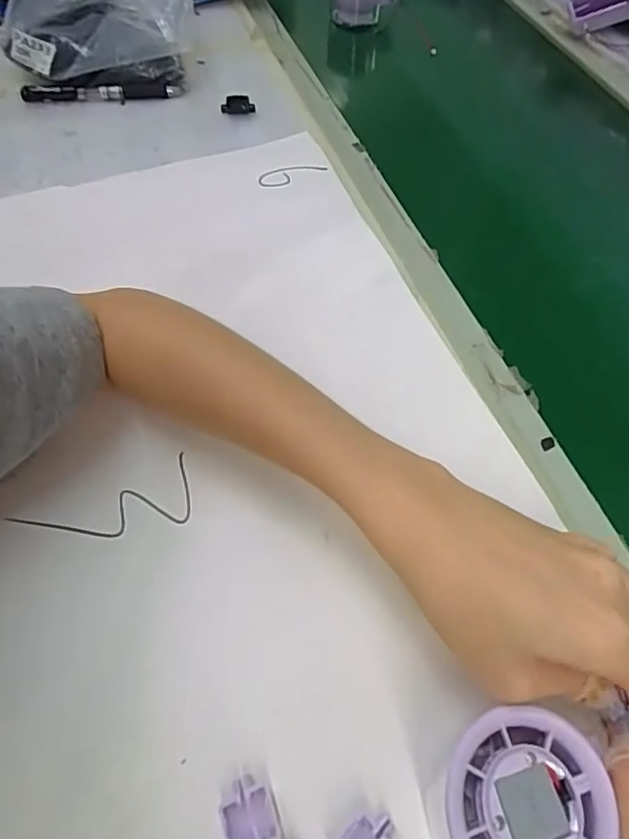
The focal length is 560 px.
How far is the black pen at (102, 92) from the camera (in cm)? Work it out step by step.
Opposite edges: (20, 96), (184, 91)
Real span parallel to the image plane ≈ 14.7 cm
Span in the image = √((184 - 20)² + (96 - 91)²) = 164 px
Depth = focal length · real span / span in the image = 560 · 14.7 / 164 = 50.2 cm
